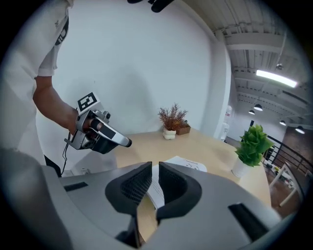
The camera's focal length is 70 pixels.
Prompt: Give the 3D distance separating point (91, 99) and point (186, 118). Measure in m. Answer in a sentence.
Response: A string stretched from point (91, 99) to point (186, 118) would measure 0.987 m.

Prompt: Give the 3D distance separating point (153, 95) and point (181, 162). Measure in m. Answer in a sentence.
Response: A string stretched from point (153, 95) to point (181, 162) would measure 0.541 m.

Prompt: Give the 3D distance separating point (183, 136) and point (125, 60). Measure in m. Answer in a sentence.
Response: A string stretched from point (183, 136) to point (125, 60) would measure 0.789 m.

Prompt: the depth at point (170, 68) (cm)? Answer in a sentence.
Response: Point (170, 68) appears at a camera distance of 59.0 cm.

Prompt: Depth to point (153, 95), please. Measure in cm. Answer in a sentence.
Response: In camera coordinates, point (153, 95) has a depth of 61.0 cm.

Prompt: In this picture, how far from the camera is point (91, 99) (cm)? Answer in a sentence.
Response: Relative to the camera, point (91, 99) sits at a depth of 15.5 cm.

